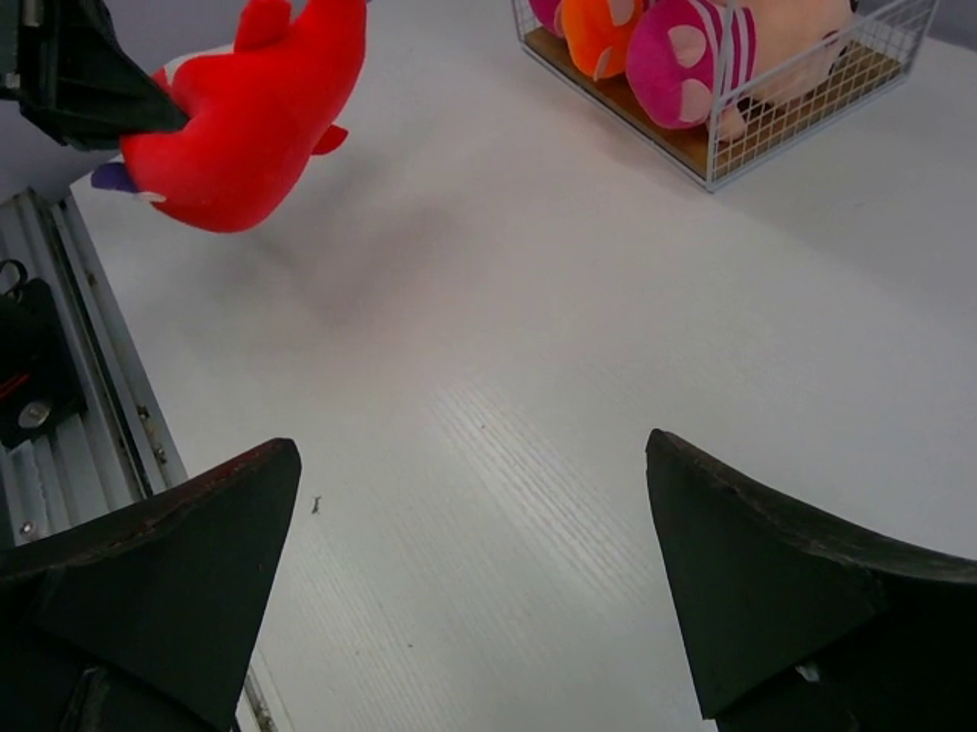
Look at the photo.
- In 'from the camera, the pink toy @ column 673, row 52 is on the ___ of the red shark', which option is incorrect, right or left?
= left
- Cutting the photo along a vertical line between the red shark and the pink toy, which half, right or left, would the red shark end up in?
= left
